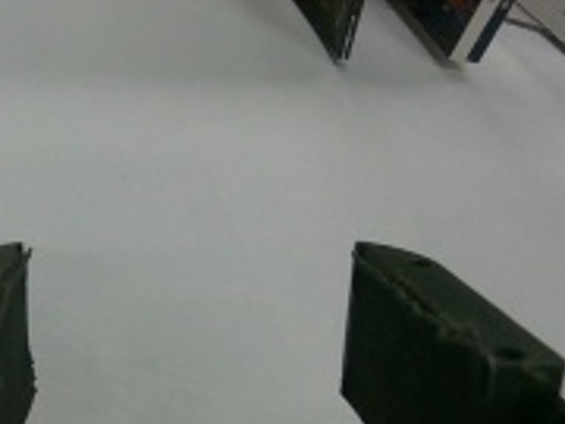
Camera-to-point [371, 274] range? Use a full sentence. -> Measured from the camera, point [371, 274] is 10.0 cm away.
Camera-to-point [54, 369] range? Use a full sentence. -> Measured from the camera, point [54, 369] is 13.4 cm away.
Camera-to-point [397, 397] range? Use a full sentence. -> Measured from the camera, point [397, 397] is 9.3 cm away.
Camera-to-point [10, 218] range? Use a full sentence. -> Measured from the camera, point [10, 218] is 15.4 cm away.
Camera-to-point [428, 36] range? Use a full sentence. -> Measured from the camera, point [428, 36] is 34.1 cm away.
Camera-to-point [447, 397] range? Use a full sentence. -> Measured from the camera, point [447, 397] is 8.2 cm away.
